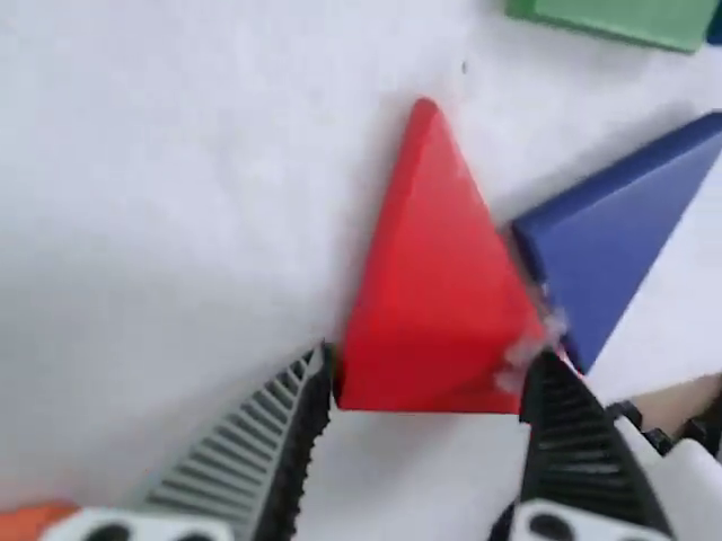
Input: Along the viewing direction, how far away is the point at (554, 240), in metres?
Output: 0.107 m.
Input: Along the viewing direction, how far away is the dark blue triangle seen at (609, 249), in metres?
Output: 0.111 m.
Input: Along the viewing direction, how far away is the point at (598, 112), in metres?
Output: 0.106 m.
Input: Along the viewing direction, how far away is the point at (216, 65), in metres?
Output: 0.087 m.
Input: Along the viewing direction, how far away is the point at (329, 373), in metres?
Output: 0.119 m.
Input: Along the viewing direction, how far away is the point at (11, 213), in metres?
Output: 0.091 m.
